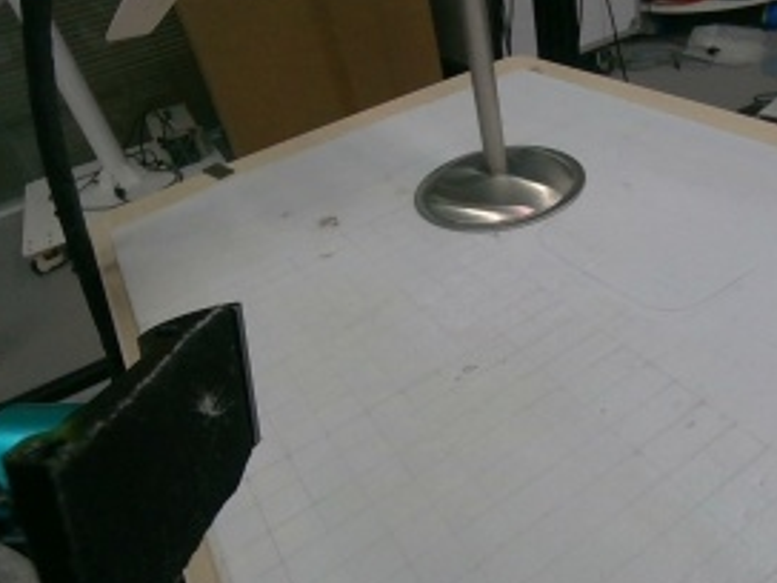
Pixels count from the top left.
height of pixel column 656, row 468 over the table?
It's 0.0 centimeters up.
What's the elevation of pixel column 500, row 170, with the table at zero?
It's 1.7 centimeters up.
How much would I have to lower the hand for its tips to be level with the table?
The drop is 17.9 centimeters.
